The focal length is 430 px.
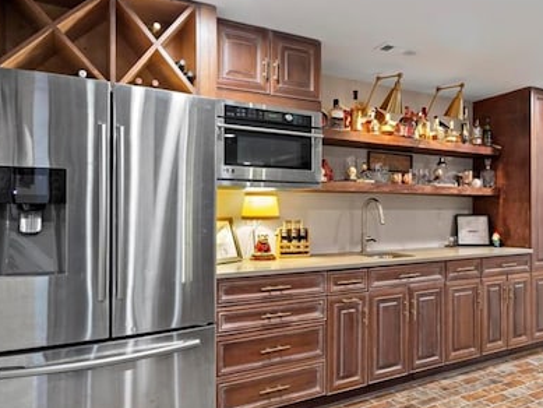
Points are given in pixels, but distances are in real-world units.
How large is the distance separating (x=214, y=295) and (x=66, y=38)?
147 cm

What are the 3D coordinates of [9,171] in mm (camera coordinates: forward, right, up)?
(2012, -1080, 136)

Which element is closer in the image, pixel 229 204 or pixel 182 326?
pixel 182 326

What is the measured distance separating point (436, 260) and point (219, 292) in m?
1.72

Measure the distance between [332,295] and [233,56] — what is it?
1646 millimetres

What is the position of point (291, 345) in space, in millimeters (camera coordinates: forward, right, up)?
(2704, 132, -886)

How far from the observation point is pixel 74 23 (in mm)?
2421

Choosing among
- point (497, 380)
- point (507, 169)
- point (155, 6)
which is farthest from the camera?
point (507, 169)

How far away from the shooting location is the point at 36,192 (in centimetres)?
203

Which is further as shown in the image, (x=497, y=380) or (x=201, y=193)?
(x=497, y=380)

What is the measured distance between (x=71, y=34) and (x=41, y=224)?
1.16 meters

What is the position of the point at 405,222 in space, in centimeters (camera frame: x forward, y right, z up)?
(398, 129, -18)

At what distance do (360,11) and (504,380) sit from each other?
115 inches

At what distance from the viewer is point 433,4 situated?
2348 mm

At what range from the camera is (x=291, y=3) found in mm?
2472

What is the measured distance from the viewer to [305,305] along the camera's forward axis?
275 centimetres

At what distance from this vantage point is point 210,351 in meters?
2.32

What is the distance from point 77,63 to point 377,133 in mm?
2153

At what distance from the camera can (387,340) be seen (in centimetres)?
303

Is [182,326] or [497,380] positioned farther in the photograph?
[497,380]

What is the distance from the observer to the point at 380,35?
283 centimetres

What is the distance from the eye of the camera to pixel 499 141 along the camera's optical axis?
4.08 m

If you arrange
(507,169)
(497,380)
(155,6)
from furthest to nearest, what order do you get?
(507,169)
(497,380)
(155,6)
